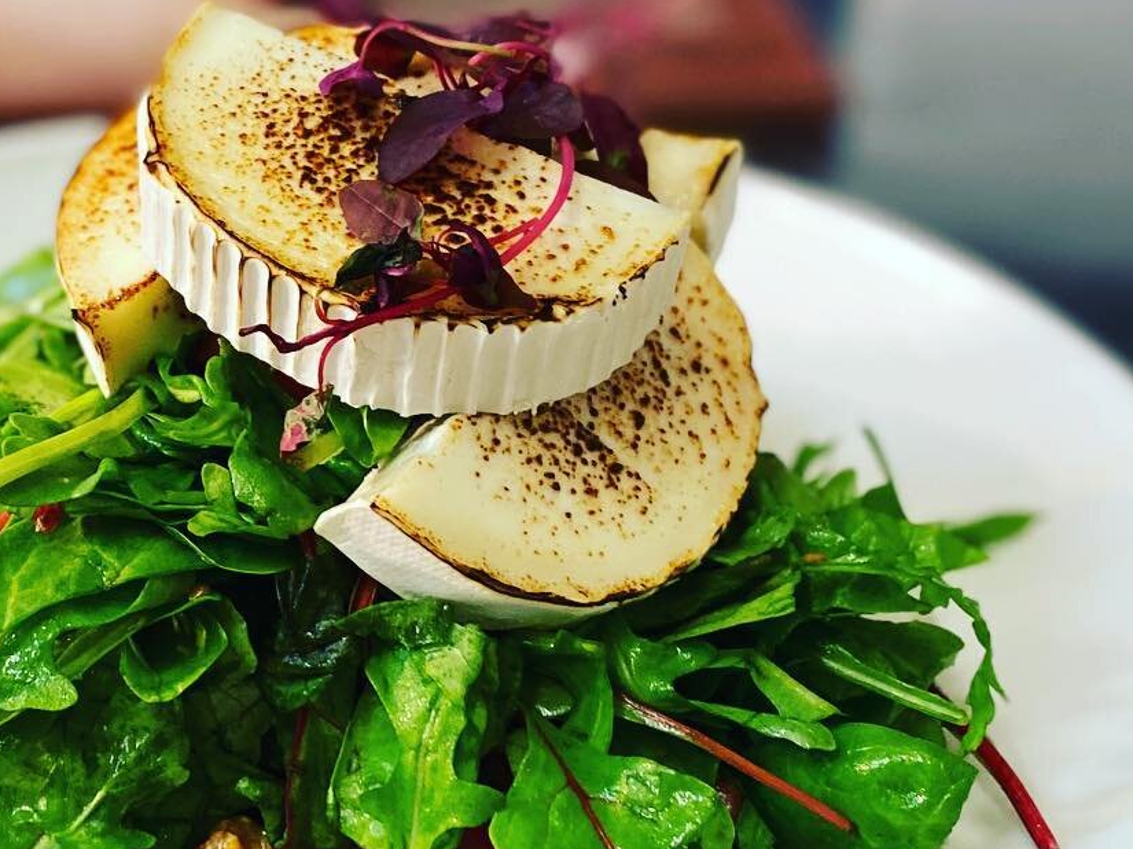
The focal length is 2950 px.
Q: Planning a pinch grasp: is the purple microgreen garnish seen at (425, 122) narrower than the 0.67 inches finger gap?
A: no
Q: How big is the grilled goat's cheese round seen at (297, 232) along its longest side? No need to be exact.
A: 3 inches
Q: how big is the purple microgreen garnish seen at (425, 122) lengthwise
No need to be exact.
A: 3 inches
